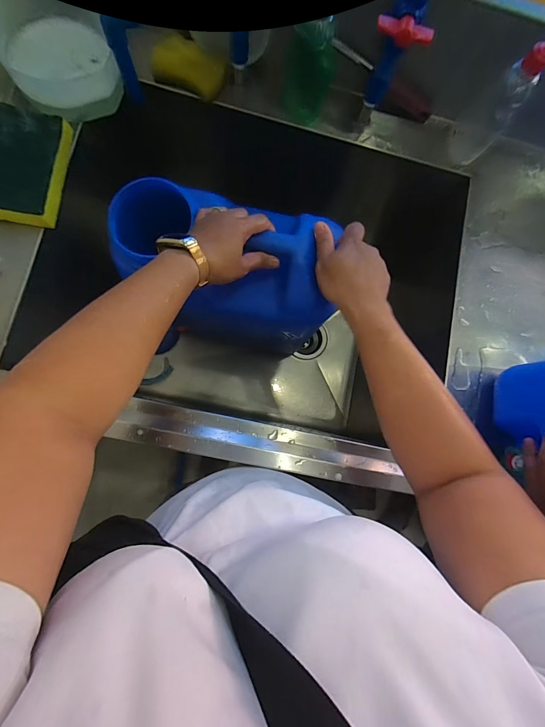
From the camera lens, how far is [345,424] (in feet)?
2.763

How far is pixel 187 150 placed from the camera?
727 mm

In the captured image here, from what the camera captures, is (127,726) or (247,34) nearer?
(127,726)

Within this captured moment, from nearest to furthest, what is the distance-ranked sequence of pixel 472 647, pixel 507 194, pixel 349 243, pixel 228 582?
pixel 472 647 < pixel 228 582 < pixel 349 243 < pixel 507 194

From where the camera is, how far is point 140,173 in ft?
2.262

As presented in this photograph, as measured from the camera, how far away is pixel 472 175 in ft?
1.728

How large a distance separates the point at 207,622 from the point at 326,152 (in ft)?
3.033

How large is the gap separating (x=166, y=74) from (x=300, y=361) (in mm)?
608

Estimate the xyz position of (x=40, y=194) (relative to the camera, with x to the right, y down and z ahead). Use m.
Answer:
(-0.298, -0.216, 0.414)

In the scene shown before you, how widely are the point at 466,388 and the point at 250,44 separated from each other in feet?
1.915

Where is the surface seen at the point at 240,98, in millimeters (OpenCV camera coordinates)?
(-52, -428, 524)

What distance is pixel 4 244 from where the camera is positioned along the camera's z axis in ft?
1.416

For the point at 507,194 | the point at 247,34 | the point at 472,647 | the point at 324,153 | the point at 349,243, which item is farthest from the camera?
the point at 324,153

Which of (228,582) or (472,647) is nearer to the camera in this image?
(472,647)

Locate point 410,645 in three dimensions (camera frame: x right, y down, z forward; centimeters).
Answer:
(6.7, 13.6, 15.5)

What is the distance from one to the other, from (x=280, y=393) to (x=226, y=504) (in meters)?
0.540

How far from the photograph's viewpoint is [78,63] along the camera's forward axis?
0.439 metres

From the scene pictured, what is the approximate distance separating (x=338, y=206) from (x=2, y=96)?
0.698 metres

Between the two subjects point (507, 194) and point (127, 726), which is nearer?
point (127, 726)

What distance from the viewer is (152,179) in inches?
15.82

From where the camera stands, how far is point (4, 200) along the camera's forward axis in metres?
0.409

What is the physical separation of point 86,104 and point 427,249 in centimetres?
74.7

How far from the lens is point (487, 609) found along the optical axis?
0.200 meters
